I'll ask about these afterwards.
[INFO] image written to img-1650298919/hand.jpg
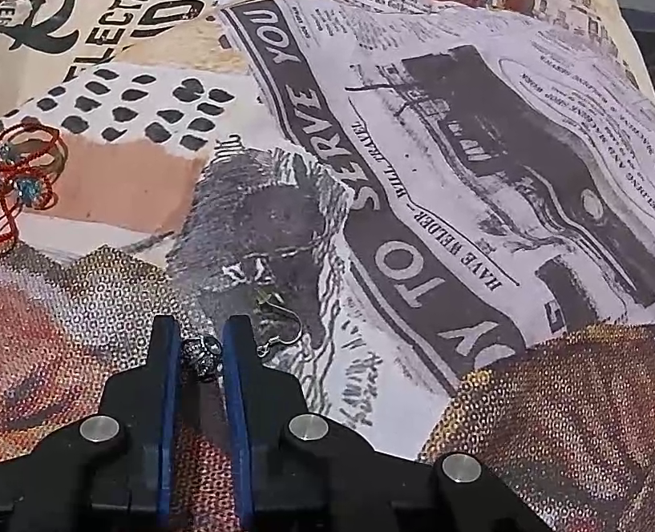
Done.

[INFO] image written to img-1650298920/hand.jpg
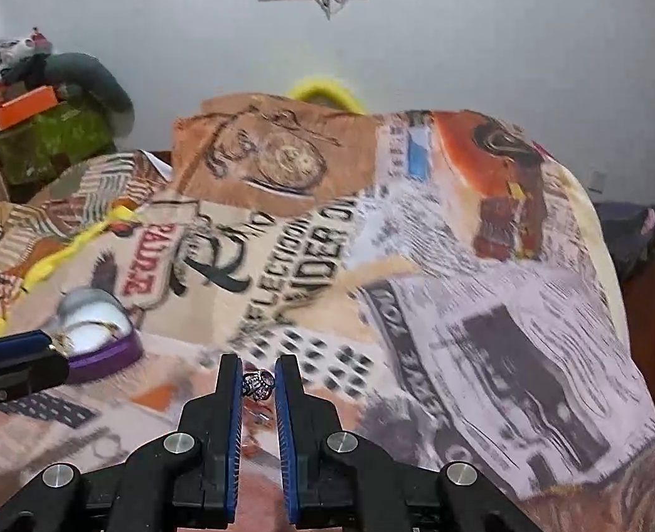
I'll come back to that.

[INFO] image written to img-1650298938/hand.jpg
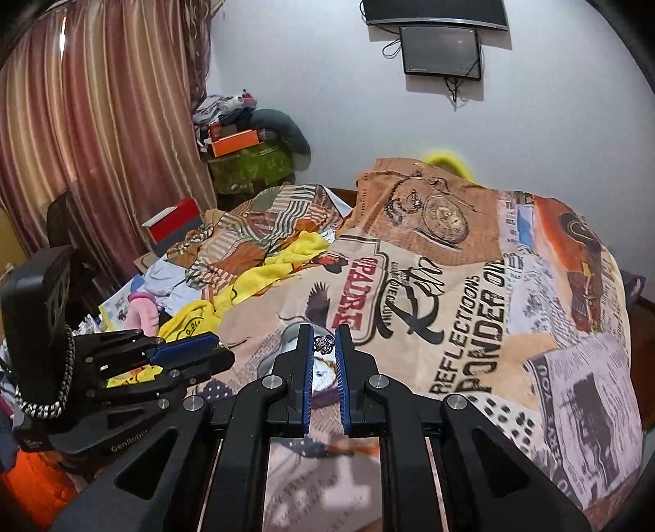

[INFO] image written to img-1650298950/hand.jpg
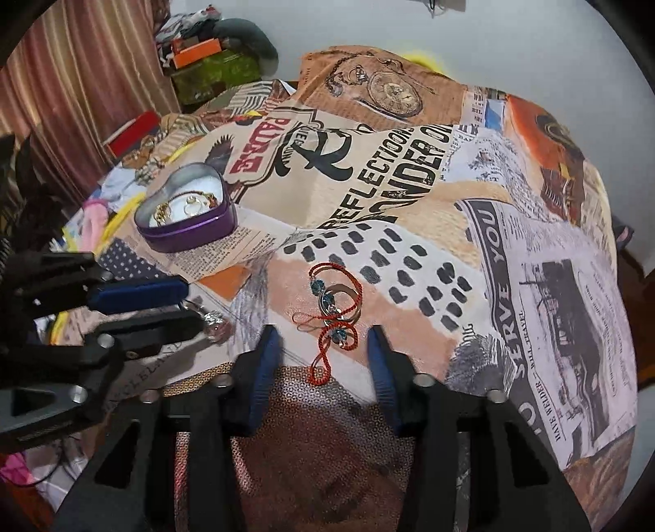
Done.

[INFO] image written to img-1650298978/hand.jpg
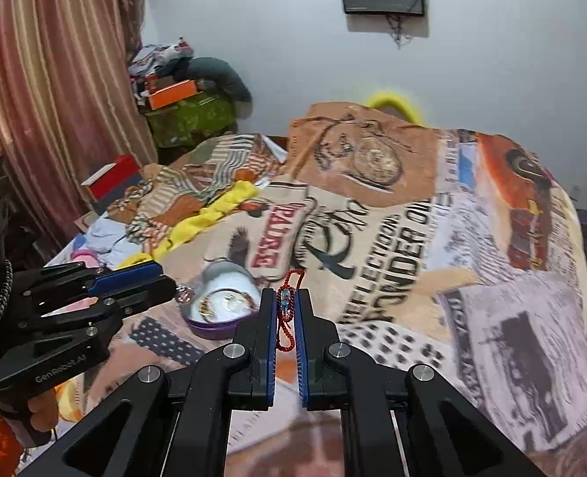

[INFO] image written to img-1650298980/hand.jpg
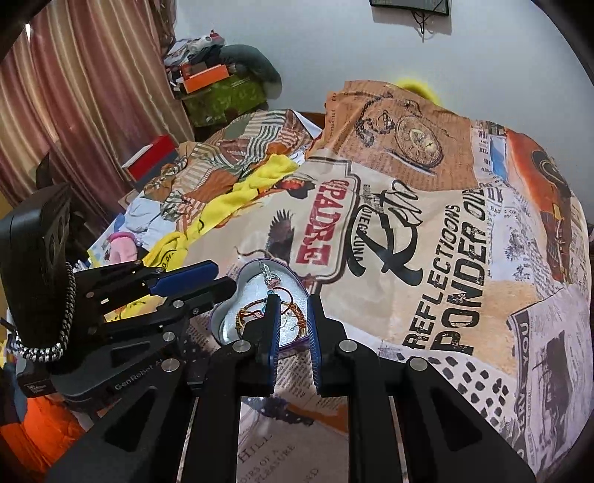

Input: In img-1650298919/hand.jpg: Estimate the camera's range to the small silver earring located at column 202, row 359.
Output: roughly 11.9 centimetres
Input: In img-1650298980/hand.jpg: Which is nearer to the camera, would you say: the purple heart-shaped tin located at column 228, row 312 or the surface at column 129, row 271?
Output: the surface at column 129, row 271
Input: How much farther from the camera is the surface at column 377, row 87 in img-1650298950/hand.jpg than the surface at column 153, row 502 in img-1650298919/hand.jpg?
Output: 35.5 centimetres
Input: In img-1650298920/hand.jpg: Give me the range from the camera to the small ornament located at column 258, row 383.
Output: roughly 11.9 centimetres
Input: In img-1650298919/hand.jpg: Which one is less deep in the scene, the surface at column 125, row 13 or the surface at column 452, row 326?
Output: the surface at column 452, row 326
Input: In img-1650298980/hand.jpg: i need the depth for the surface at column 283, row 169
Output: roughly 49.2 centimetres
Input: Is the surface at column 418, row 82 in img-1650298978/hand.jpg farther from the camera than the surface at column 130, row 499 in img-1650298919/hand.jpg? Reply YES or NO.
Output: YES
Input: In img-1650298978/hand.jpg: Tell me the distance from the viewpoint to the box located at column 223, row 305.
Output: roughly 30.7 centimetres
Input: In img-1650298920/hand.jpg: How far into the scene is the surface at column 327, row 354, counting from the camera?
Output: roughly 26.8 centimetres
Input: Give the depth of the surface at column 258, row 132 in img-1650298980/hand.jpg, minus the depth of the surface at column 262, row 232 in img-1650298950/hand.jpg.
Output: 67.1 centimetres
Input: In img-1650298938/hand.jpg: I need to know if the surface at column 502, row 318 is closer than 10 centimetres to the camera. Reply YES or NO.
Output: NO
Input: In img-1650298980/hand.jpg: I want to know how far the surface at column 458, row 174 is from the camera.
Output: roughly 38.9 centimetres
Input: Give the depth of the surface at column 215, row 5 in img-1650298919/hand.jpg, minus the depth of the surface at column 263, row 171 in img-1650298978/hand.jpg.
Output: -73.8 centimetres
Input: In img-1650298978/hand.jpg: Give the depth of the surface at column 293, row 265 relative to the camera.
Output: roughly 36.7 centimetres
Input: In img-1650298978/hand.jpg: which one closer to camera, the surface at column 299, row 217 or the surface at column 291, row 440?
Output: the surface at column 291, row 440
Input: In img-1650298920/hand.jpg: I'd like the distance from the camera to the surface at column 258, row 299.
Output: roughly 36.0 centimetres
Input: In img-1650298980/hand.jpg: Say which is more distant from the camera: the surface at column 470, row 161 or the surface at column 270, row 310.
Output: the surface at column 470, row 161
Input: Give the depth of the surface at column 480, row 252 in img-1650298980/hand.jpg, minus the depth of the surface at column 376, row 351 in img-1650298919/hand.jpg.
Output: 8.2 centimetres
